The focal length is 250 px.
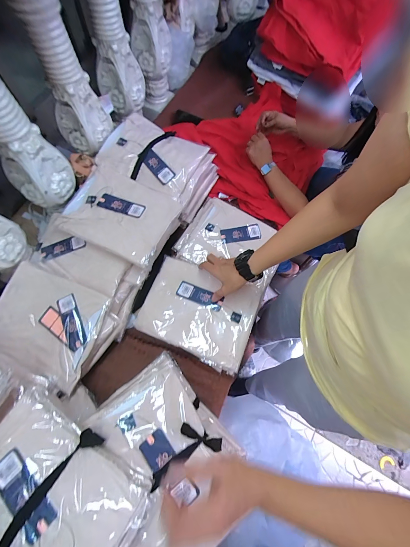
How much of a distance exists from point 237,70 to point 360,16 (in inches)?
19.23

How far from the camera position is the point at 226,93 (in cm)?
101.9

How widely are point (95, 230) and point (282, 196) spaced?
59.5 cm

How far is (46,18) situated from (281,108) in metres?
0.819

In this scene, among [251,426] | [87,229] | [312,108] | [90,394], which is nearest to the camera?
[90,394]

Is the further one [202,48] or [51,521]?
[202,48]

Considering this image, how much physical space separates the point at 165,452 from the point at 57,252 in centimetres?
52.3

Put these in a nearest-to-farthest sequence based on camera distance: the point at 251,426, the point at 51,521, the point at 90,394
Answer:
the point at 51,521, the point at 90,394, the point at 251,426

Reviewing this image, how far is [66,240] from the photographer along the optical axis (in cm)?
64.3

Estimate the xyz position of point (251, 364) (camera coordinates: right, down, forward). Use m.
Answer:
(0.240, 0.466, 1.267)

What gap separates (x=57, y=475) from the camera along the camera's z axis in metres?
0.380

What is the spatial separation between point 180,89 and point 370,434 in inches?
47.88

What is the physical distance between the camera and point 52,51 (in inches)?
21.24

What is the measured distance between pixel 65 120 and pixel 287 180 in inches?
26.92

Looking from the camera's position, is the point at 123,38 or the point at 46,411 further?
the point at 123,38

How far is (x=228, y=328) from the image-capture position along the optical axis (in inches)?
23.91

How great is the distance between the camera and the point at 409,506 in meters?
0.283

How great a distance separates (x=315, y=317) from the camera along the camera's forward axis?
1.512ft

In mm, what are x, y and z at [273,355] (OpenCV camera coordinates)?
(374, 446, 1357)

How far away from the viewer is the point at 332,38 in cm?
95.3

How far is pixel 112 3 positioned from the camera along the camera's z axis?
622 mm

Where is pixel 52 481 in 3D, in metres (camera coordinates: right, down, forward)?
(-0.231, 0.315, 0.376)

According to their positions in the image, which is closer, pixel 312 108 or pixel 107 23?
pixel 107 23
